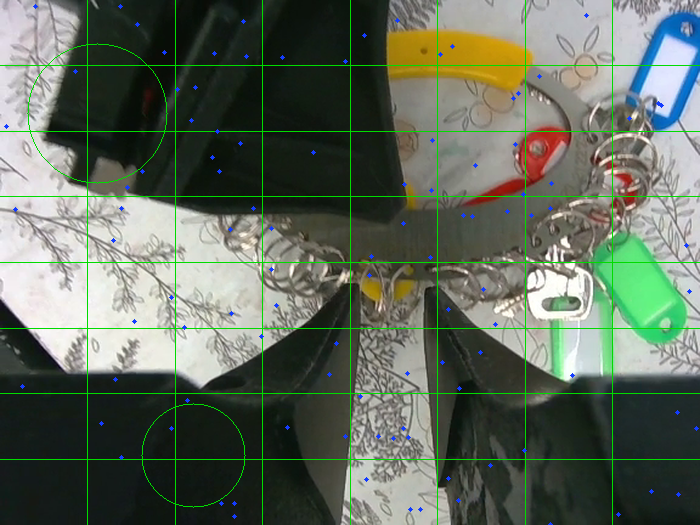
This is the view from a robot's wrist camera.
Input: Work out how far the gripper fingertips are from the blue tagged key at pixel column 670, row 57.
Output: ~5.8 in
